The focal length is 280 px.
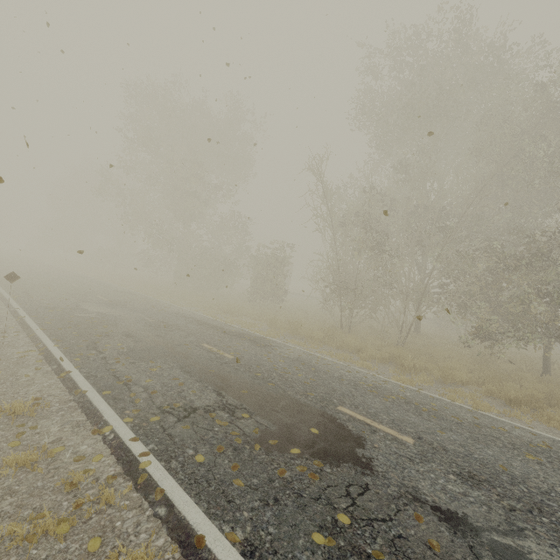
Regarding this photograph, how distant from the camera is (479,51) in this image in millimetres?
14359

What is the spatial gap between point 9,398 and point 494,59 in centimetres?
2255

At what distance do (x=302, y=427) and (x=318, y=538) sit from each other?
80.5 inches

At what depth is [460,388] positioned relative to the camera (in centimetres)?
877

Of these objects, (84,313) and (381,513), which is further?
(84,313)

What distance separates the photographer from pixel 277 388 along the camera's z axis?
254 inches

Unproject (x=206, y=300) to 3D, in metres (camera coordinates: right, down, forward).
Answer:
(-5.48, 1.54, 20.98)

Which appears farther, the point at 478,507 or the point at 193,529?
the point at 478,507

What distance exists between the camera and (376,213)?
15.1 m

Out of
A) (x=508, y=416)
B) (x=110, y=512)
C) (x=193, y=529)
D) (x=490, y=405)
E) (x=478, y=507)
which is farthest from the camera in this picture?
(x=490, y=405)

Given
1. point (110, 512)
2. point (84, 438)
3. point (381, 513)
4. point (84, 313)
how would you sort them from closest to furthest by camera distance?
point (110, 512), point (381, 513), point (84, 438), point (84, 313)

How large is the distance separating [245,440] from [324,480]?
1.31m

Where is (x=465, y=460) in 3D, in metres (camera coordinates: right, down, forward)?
(3.09, 3.00, 4.66)

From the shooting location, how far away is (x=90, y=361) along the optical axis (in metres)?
6.64

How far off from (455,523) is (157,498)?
3.52 metres

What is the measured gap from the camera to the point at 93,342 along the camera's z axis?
7930 millimetres

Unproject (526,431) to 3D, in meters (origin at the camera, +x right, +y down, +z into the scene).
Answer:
(5.64, 3.48, 6.41)

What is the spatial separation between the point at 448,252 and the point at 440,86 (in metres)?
8.24

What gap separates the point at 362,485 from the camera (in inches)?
148

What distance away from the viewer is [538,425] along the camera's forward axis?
7.36m

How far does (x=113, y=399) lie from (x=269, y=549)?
3820 mm

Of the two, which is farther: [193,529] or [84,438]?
[84,438]

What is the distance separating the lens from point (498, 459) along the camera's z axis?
4.85 meters
